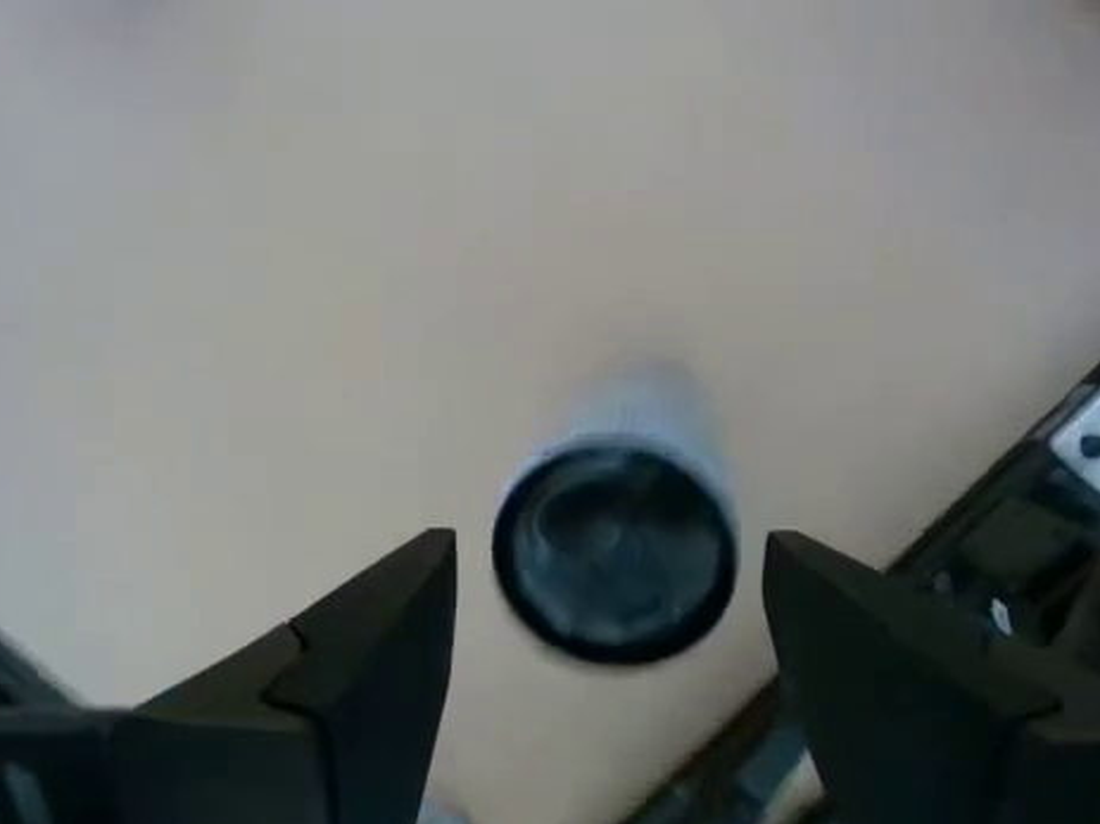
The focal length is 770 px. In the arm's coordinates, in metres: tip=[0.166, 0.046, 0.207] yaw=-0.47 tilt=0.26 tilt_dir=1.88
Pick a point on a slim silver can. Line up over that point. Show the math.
Slim silver can: pixel (618, 544)
Going straight down, the gripper lands at: (641, 481)
Error right in the picture ~ -0.004 m
Error up in the picture ~ -0.013 m
Picture right, in the arm's axes = (cos(yaw), sin(yaw)) = (cos(-0.47), sin(-0.47)) = (0.892, -0.453)
Picture up, in the arm's axes = (-sin(yaw), cos(yaw)) = (0.453, 0.892)
Move = error right * picture right + error up * picture up = -0.004 * (0.892, -0.453) + (-0.013) * (0.453, 0.892) = (-0.009, -0.010) m
Goal = tip + move = (0.166, 0.046) + (-0.009, -0.010) = (0.157, 0.036) m
Distance to move = sqrt((-0.009)**2 + (-0.010)**2) = 0.013 m
Lined up already (within 0.02 m)? 0.013 < 0.02, so yes
